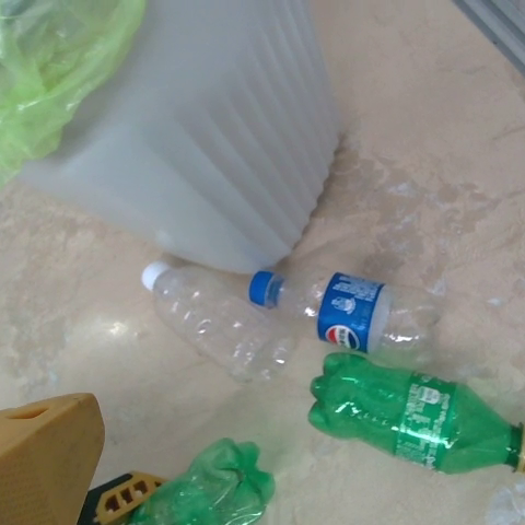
Going sideways from the left border of the picture to the blue-labelled bottle at 360,314, would the path cross the white cap at 158,267's horizontal position?
Options: no | yes
Answer: yes
From the camera's view, which side of the gripper is the white cap at 158,267 not on, right or left?
Options: right | left
Answer: right
If the blue-labelled bottle at 360,314 drifted to the left in the image, would it gain clearance from the white-capped bottle at 199,301?
Options: yes | no
Answer: no
Compared with the white cap at 158,267, does the green bottle at 430,421 need the focus ring turned more toward minimum focus?
Options: yes | no
Answer: yes
If the image were displayed upside down on a monitor, which of the white-capped bottle at 199,301 or the green bottle at 430,421 would a viewer see further down the screen?
Options: the green bottle | the white-capped bottle
Answer: the white-capped bottle
Which side should I shove the green bottle at 430,421 from, right or left, so it slides out of the frame across the more distant side edge?
Options: left | right
Answer: right
